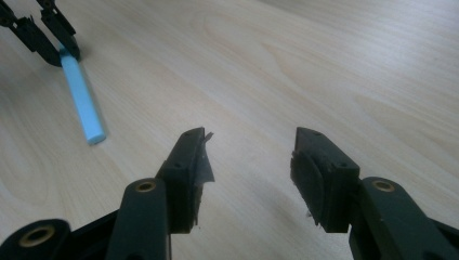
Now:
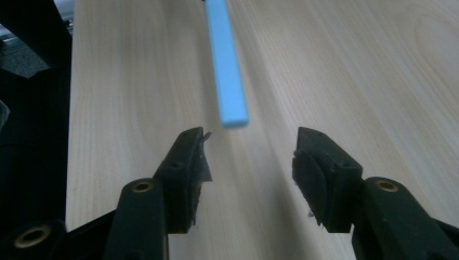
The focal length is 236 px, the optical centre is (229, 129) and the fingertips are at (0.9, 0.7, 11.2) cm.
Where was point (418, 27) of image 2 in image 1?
[205, 24]
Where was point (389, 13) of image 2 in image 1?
[184, 22]
